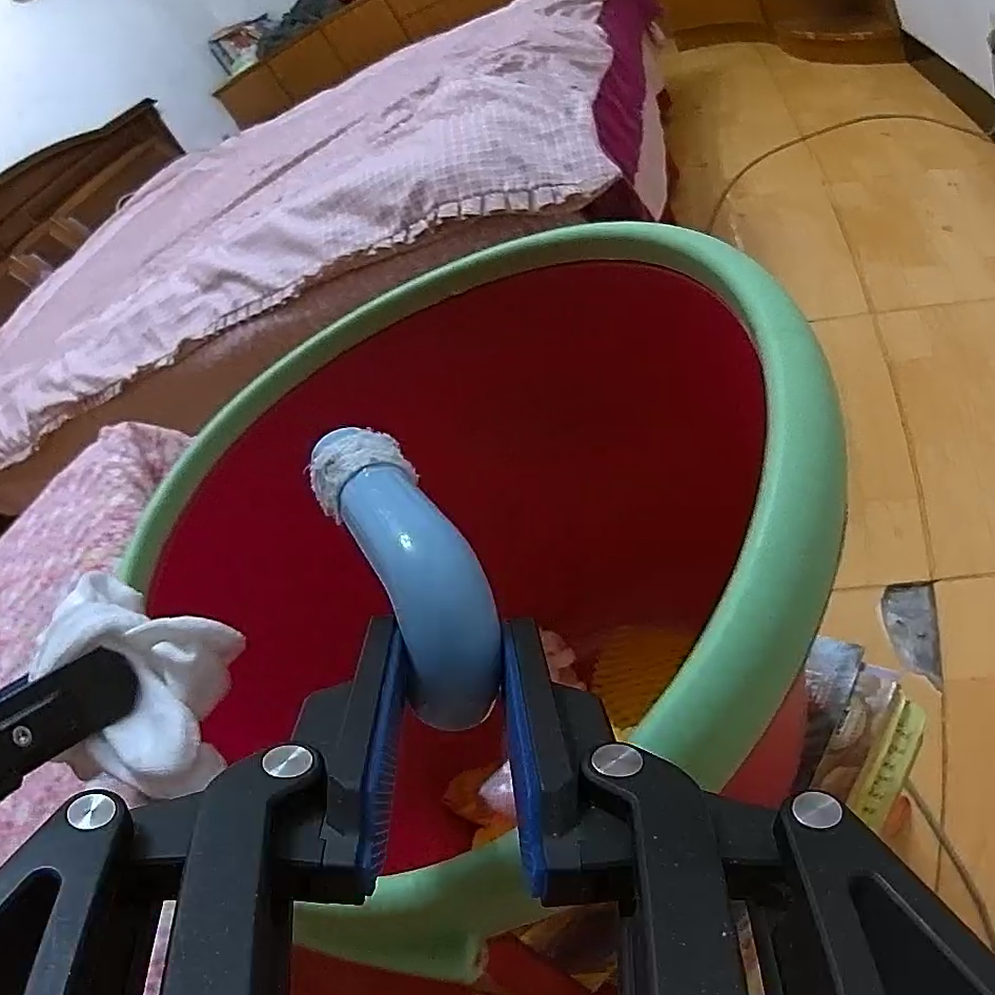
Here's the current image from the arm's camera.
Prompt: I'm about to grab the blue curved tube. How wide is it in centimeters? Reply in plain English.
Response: Just about 2 centimeters.

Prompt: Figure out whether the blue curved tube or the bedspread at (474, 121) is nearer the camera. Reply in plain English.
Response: The blue curved tube, by the look of it.

